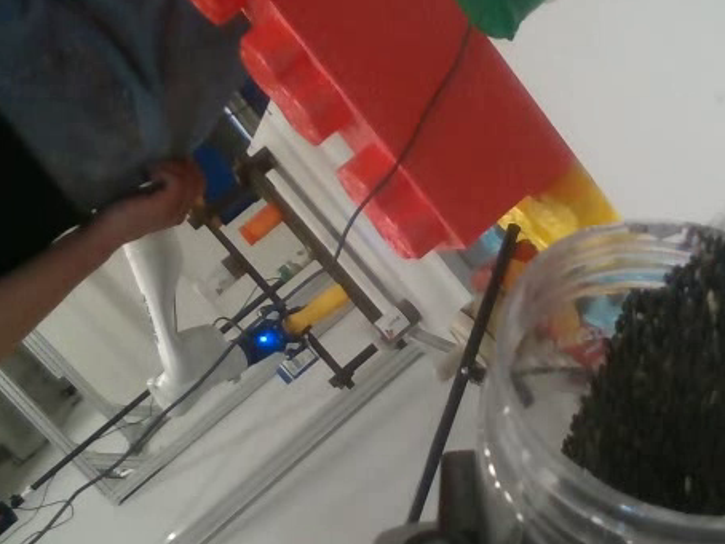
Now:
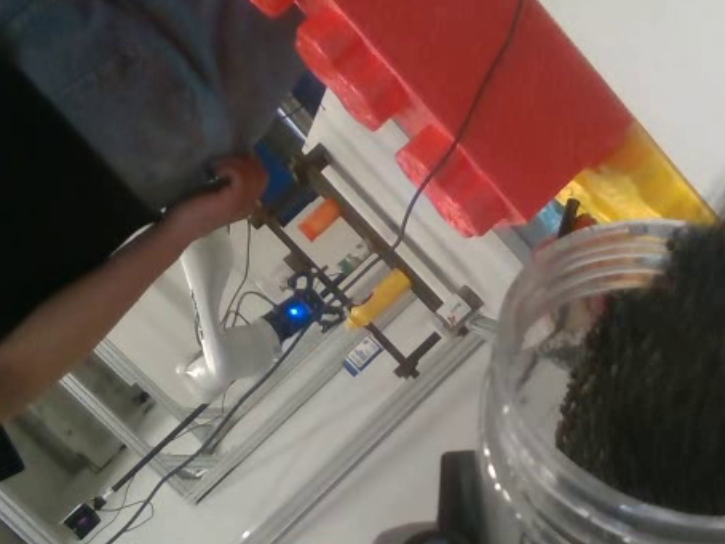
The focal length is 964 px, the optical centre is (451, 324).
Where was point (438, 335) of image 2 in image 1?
[375, 347]
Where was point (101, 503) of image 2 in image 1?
[19, 501]
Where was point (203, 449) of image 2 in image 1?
[132, 449]
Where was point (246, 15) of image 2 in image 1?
[191, 19]
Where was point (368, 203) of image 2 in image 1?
[311, 210]
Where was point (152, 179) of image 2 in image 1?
[84, 179]
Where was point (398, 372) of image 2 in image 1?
[333, 382]
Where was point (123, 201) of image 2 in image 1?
[54, 200]
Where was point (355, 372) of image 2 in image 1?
[289, 380]
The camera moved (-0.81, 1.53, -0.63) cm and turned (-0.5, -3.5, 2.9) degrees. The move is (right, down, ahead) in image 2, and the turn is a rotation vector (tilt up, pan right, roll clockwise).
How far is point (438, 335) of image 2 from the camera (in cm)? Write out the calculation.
Match in image 1: (375, 347)
Lens distortion: small
Corrected for the turn = (375, 347) rotated by (0.5, 3.5, -2.9) degrees = (435, 341)
Shift in y = 341 − 335 = 6 px, too small to triangulate
Depth ≈ 265.9 cm
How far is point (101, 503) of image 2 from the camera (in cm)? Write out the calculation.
Match in image 1: (19, 501)
Lens distortion: small
Corrected for the turn = (19, 501) rotated by (0.5, 3.5, -2.9) degrees = (97, 508)
Shift in y = 508 − 503 = 5 px, too small to triangulate
Depth ≈ 330.7 cm
